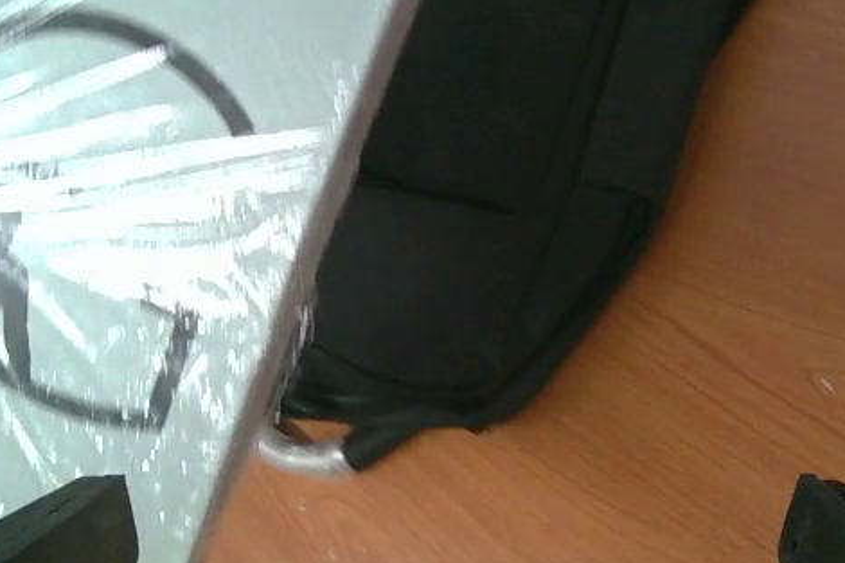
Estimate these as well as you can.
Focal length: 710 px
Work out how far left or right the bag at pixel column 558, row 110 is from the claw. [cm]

4.9 to the right

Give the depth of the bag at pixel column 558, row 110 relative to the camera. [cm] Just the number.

36.2

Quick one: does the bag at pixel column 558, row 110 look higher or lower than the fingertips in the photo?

higher

